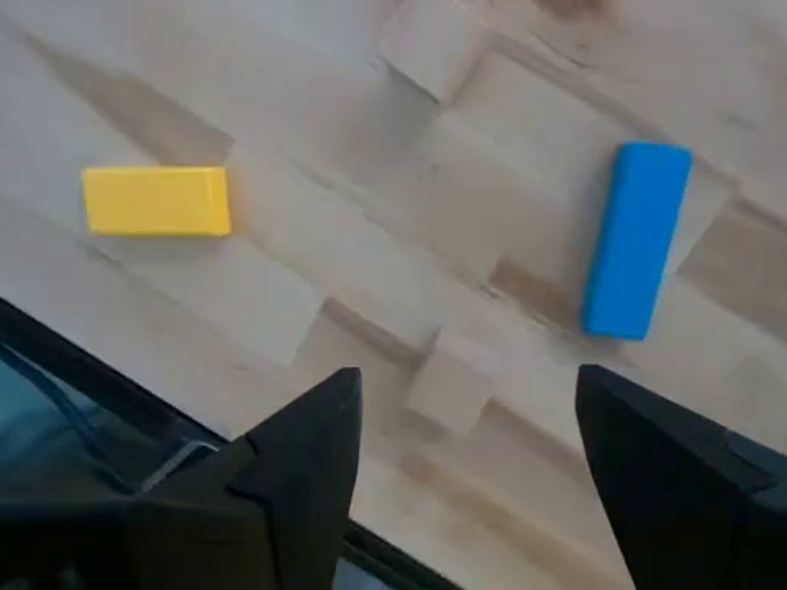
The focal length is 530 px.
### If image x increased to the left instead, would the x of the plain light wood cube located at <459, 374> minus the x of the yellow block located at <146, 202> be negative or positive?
Negative.

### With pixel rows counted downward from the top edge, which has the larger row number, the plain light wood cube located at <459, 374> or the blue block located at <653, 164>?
The plain light wood cube.

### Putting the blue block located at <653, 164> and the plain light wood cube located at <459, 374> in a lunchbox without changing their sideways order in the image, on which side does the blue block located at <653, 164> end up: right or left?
Right.

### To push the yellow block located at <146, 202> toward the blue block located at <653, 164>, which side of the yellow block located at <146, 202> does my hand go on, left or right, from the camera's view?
Left.

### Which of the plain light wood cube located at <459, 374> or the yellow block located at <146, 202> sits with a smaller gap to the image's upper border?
The yellow block.

